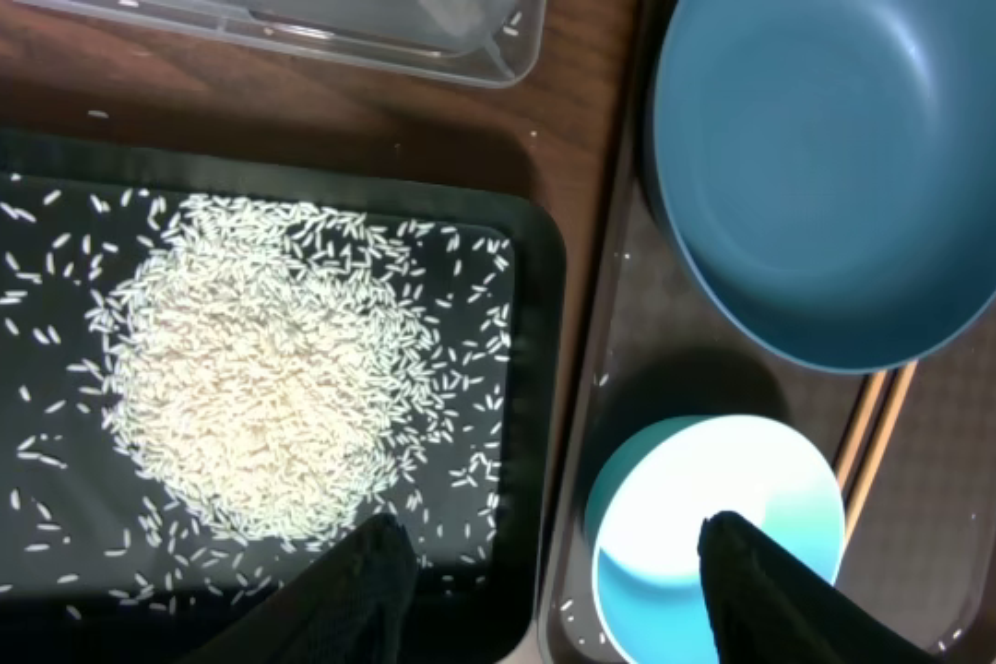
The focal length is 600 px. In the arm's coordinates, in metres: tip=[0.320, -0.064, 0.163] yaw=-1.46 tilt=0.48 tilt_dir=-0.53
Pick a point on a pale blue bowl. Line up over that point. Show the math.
Pale blue bowl: pixel (701, 467)
Spot straight below the gripper: (429, 381)
Error right in the image ≈ 0.129 m
Error up in the image ≈ -0.046 m
Image right, in the arm's axes = (cos(yaw), sin(yaw)) = (cos(-1.46), sin(-1.46)) = (0.111, -0.994)
Image up, in the arm's axes = (-sin(yaw), cos(yaw)) = (0.994, 0.111)
Move = error right · image right + error up · image up = 0.129 · (0.111, -0.994) + (-0.046) · (0.994, 0.111) = (-0.031, -0.133) m
Goal = tip + move = (0.320, -0.064) + (-0.031, -0.133) = (0.289, -0.197) m
Length of the move = √((-0.031)² + (-0.133)²) = 0.137 m
Lined up to begin with (within 0.02 m)? 0.137 ≥ 0.02, so no
